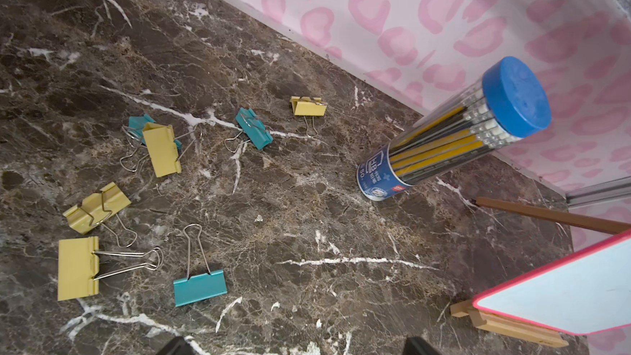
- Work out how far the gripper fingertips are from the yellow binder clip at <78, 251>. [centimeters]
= 23.7
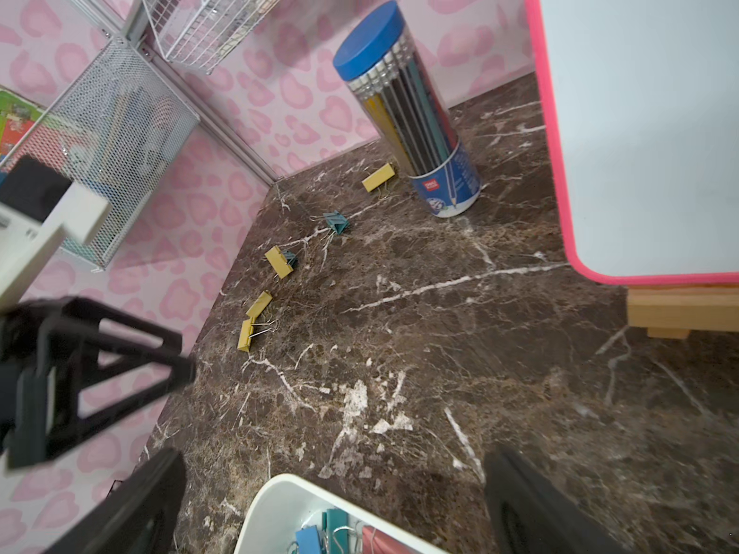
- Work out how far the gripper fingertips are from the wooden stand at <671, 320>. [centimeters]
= 21.3
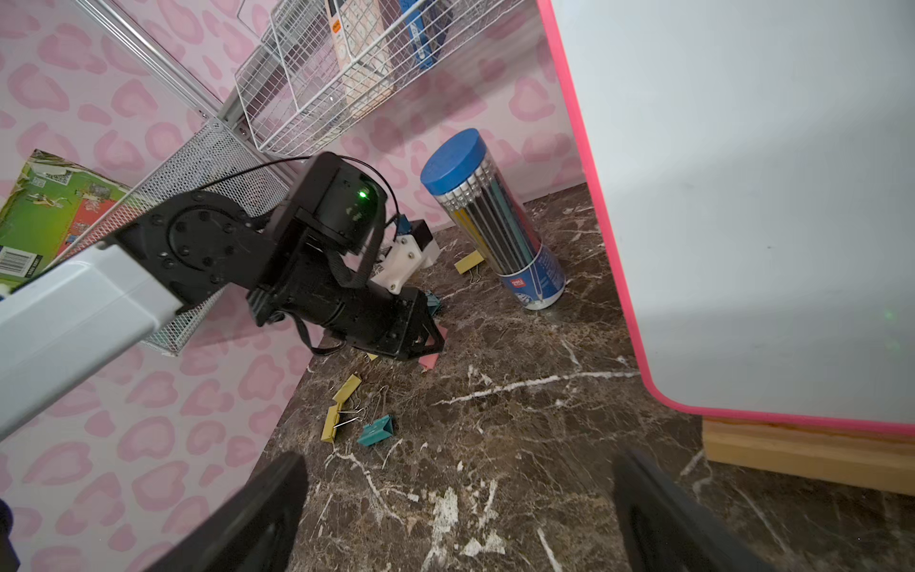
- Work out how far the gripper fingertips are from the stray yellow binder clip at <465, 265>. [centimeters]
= 44.6
